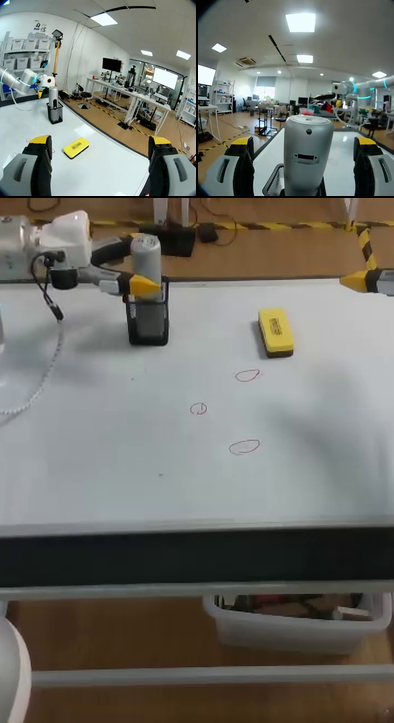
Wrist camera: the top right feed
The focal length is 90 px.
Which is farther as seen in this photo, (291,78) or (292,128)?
(291,78)

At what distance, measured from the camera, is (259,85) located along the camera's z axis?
5.34 metres

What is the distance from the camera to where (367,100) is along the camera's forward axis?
0.42 meters

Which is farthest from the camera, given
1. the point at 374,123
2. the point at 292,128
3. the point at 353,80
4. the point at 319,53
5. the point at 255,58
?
the point at 353,80

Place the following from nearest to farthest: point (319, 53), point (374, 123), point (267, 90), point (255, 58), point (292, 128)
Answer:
point (292, 128) < point (374, 123) < point (319, 53) < point (255, 58) < point (267, 90)

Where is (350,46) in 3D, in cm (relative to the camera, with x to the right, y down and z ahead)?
(151.4, -151.4, 180.1)

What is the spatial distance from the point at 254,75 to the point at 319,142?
245.86 inches

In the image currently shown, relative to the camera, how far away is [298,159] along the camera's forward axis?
6.2 cm

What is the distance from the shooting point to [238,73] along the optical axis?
13.932ft

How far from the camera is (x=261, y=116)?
153.41 inches

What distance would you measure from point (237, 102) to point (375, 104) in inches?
335.37

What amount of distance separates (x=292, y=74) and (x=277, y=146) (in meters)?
4.94

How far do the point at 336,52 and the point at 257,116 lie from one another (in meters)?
4.38

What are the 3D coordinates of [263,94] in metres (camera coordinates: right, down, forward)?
(-2.094, -0.206, 5.304)

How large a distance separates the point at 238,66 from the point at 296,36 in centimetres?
386.0

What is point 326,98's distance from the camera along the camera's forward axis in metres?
0.50

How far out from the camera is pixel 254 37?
1816 mm

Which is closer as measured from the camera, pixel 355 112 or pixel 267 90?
pixel 355 112

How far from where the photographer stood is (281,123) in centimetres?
317.9

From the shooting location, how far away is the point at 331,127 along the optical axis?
7.2cm

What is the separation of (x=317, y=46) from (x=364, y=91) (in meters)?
2.39

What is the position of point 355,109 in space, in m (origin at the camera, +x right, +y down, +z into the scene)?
(1.565, 0.289, 1.872)

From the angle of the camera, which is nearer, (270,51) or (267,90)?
(270,51)
